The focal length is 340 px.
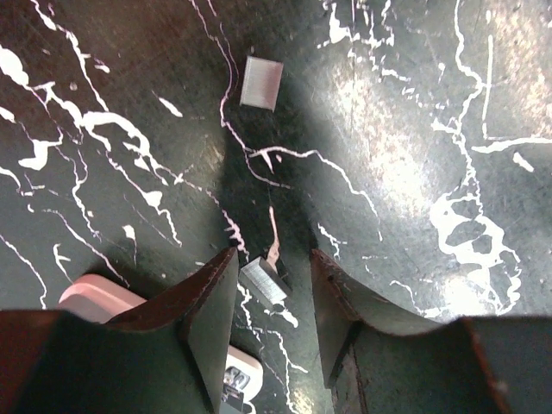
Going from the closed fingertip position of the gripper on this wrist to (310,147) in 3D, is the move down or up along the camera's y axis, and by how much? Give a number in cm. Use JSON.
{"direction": "up", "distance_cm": 4.4}

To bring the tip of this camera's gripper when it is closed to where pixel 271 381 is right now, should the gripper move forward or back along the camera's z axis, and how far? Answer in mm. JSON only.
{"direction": "forward", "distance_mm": 34}

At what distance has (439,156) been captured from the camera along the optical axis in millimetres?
133

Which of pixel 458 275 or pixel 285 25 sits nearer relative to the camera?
pixel 285 25

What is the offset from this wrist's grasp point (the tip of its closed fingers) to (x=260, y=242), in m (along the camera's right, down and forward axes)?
(-0.006, -0.005, 0.001)

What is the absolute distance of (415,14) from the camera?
0.376ft

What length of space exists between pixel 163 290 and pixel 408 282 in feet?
0.38

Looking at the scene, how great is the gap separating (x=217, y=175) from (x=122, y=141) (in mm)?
40

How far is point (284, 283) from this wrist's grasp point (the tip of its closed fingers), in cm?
1.8

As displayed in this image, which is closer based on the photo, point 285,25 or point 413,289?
point 285,25

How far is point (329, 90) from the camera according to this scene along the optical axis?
12.5 centimetres

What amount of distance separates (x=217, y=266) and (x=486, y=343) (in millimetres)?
93

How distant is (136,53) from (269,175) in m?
0.07

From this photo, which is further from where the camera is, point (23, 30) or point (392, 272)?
point (392, 272)

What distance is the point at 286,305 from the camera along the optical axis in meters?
0.16

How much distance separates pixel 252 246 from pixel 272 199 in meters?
0.02

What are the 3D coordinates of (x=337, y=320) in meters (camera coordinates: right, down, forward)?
(0.015, 0.027, 0.081)

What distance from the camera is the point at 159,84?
0.13 meters

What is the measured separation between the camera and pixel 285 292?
0.16 metres

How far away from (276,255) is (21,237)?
4.66 inches

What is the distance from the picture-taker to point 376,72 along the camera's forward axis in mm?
122

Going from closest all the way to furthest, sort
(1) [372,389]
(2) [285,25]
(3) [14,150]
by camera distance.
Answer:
(1) [372,389], (2) [285,25], (3) [14,150]

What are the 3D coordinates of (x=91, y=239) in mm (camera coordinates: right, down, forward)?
(-85, 13, 153)

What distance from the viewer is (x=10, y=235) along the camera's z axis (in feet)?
0.51

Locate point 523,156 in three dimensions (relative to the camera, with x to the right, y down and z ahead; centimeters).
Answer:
(9.7, -2.1, 13.2)

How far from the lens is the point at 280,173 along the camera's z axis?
13.8 cm

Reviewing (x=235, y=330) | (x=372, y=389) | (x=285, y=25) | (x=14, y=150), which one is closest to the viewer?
(x=372, y=389)
